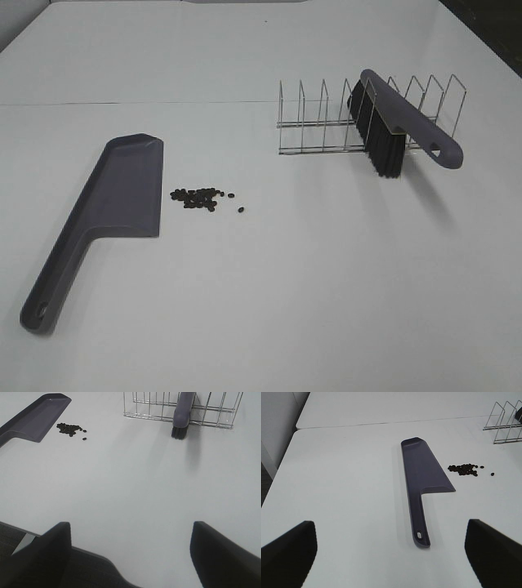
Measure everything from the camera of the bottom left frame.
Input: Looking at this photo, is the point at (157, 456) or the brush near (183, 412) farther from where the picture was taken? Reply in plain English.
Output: Comparing how far the point at (157, 456) and the brush near (183, 412) are from the camera, the farther is the point at (157, 456).
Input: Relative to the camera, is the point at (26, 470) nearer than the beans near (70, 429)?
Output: Yes.
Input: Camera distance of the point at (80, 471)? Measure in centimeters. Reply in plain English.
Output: From the lens, the point at (80, 471) is about 46.9 cm away.
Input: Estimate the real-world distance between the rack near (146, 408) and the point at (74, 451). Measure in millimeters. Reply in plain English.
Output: The distance separating the rack near (146, 408) and the point at (74, 451) is roughly 216 mm.
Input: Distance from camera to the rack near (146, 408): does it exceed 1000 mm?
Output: No.
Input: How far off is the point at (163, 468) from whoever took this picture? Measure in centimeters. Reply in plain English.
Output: The point at (163, 468) has a depth from the camera of 46.5 cm.
